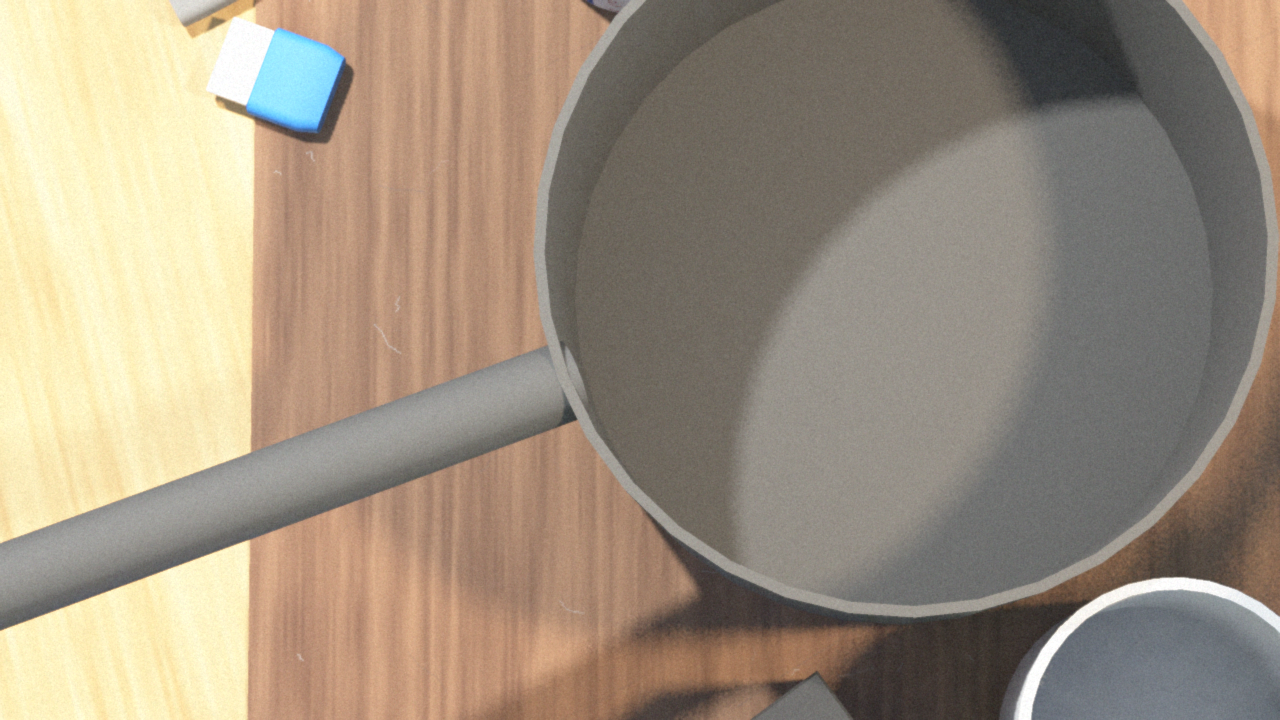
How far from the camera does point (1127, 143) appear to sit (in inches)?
48.46

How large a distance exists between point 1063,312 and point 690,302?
0.11 meters

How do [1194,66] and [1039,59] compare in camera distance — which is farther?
[1039,59]

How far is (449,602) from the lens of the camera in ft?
4.03

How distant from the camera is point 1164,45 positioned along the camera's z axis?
116.1 cm

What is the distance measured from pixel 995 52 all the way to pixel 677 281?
116 mm

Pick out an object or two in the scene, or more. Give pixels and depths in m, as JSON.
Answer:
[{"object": "pot", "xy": [835, 307], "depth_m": 1.228}]

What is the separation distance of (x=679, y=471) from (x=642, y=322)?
0.149 feet

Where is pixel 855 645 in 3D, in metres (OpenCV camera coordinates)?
(0.063, 0.084, 1.222)

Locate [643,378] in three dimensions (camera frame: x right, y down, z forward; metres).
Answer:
(0.001, 0.005, 1.228)

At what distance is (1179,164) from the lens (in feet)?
4.03

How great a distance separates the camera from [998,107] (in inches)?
48.55

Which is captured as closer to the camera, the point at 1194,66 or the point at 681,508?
the point at 1194,66

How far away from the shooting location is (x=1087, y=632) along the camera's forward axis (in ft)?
3.99

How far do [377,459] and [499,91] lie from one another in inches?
6.87

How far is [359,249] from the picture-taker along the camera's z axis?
1.24 meters

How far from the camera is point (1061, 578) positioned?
110.7 cm
